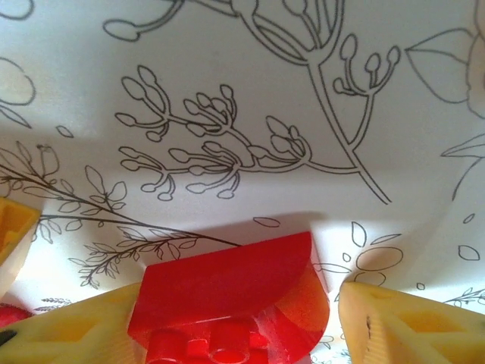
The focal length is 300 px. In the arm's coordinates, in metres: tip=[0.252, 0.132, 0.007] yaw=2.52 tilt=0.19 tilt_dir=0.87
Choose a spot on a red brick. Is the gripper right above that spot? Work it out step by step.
Red brick: at (228, 284)
Spot straight below the gripper: (248, 294)
Error right in the image ≈ -0.004 m
Error up in the image ≈ 0.022 m
Image right, in the arm's axes = (cos(yaw), sin(yaw)) = (cos(2.52), sin(2.52)) = (-0.813, 0.582)
Image up, in the arm's axes = (-sin(yaw), cos(yaw)) = (-0.582, -0.813)
Move = error right × image right + error up × image up = -0.004 × (-0.813, 0.582) + 0.022 × (-0.582, -0.813) = (-0.010, -0.020) m
Goal = tip + move = (0.252, 0.132) + (-0.010, -0.020) = (0.242, 0.112) m
Distance to move = √((-0.010)² + (-0.020)²) = 0.022 m
Lined up (within 0.02 m)? 0.022 ≥ 0.02, so no
